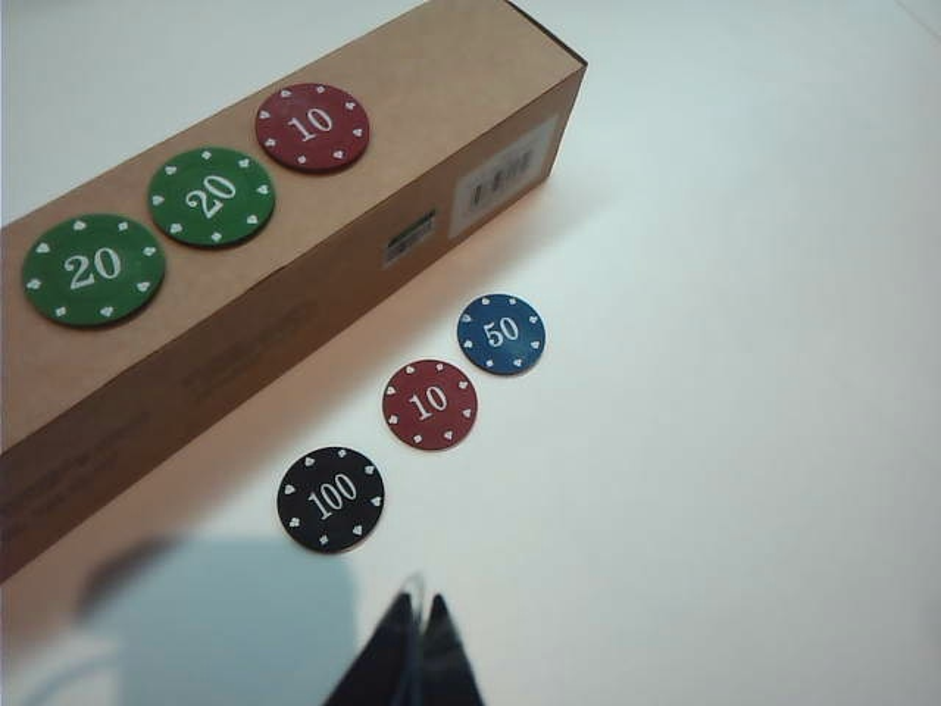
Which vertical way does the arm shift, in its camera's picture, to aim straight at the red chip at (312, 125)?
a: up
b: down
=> a
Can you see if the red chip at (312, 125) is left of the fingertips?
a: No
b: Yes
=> b
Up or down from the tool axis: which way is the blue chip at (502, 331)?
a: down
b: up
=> a
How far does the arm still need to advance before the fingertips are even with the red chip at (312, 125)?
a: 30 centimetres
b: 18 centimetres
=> b
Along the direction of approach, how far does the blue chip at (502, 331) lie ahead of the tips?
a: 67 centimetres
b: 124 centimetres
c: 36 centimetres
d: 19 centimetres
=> d
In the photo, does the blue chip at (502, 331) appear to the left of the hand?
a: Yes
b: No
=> b
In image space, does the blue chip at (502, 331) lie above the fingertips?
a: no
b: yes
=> b
